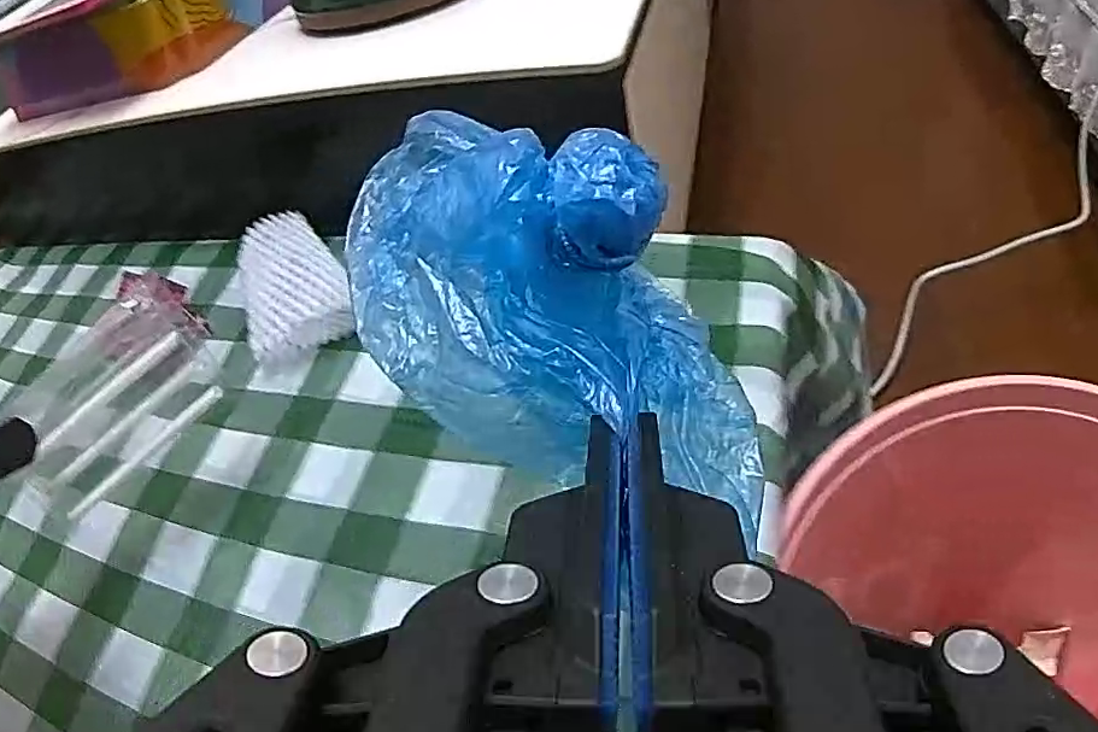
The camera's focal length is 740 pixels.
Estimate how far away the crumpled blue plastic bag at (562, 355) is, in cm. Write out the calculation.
True size ≈ 6.2 cm
Opposite edges: (524, 471), (634, 144)
Size in the image = sqrt((634 - 524)^2 + (471 - 144)^2) = 345 px
Depth = focal length * true size / size in the image = 740 * 6.2 / 345 = 13.3 cm
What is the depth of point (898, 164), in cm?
98.1
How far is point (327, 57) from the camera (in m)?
0.40
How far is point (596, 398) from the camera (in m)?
0.12
